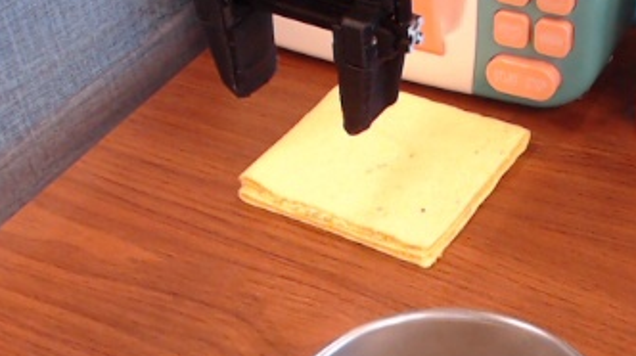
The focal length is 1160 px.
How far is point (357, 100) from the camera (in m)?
0.426
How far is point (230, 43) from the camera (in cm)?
44.3
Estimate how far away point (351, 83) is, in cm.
42.1
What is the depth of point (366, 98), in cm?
42.4
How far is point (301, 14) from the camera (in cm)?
42.4
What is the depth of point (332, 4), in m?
0.417
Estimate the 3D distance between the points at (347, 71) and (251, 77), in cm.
6.2
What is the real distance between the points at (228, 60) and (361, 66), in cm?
6.5
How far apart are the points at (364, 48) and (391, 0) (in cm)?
1.9
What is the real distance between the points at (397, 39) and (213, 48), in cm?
8.3
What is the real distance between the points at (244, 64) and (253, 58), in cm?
0.6
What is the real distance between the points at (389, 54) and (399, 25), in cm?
1.5
